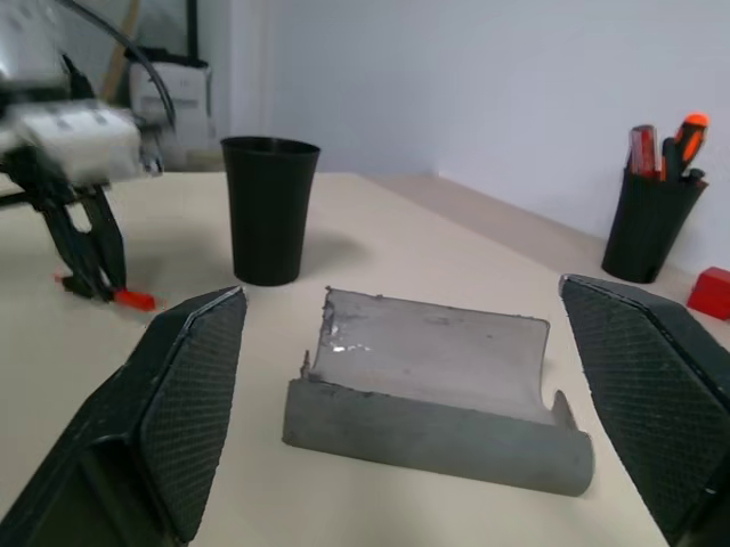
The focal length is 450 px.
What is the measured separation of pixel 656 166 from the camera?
0.478m

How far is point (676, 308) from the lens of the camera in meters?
0.073

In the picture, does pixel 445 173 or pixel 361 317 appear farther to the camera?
pixel 445 173

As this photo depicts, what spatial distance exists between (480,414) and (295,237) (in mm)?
224

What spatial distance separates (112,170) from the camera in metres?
0.258

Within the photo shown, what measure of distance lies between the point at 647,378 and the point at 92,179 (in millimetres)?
281

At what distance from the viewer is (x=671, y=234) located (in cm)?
48.9

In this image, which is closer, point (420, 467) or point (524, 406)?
point (420, 467)

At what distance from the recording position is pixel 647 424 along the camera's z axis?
0.071m

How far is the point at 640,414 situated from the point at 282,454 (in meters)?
0.191

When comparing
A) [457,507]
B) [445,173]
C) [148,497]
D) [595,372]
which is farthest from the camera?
[445,173]

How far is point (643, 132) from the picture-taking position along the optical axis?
0.468 m

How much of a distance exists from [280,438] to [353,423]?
0.043 m

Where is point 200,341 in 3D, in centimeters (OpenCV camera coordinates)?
(-2.7, 1.2, 7.4)

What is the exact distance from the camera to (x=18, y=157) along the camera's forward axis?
0.268 metres

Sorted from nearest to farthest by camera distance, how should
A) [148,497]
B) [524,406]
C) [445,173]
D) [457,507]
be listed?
[148,497] → [457,507] → [524,406] → [445,173]

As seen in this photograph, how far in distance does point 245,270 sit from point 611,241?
41.9cm

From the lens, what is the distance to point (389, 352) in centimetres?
30.4

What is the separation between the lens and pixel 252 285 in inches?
15.38

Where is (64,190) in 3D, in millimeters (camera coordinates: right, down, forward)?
(-192, -51, 287)

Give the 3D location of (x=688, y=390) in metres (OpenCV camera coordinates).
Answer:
(0.045, 0.017, 0.062)

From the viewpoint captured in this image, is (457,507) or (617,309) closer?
(617,309)

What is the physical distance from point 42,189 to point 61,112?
0.191 feet
